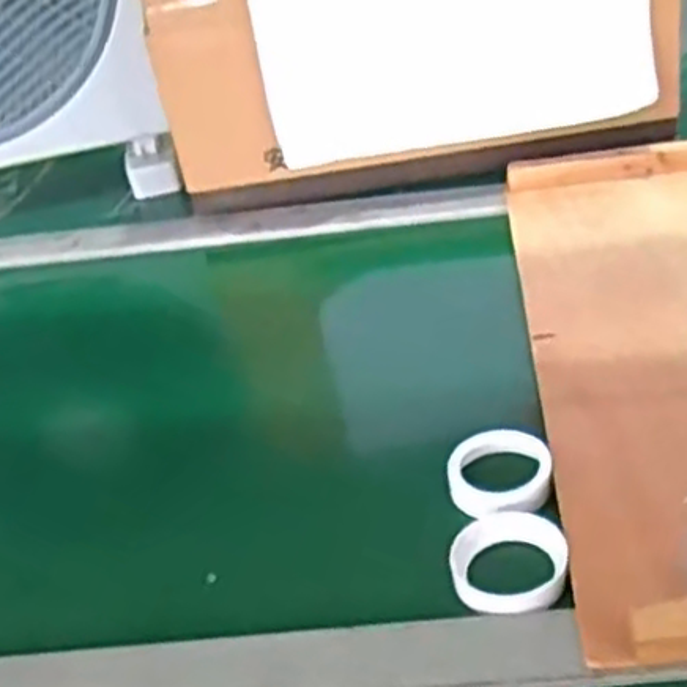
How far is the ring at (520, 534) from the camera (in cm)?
45.7
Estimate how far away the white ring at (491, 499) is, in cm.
50.2
